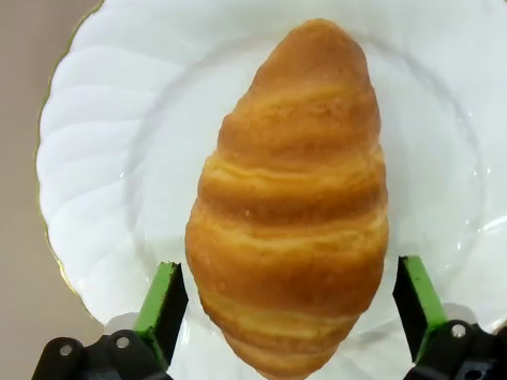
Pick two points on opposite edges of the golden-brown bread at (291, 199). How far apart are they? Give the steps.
Actual span ~ 6.1 cm
Opposite edges: (201, 174), (387, 226)
Span in pixels = sqrt((387 - 201)**2 + (226 - 174)**2) = 193 px
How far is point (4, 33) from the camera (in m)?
0.133
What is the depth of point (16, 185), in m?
0.158
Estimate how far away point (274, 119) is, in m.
0.110
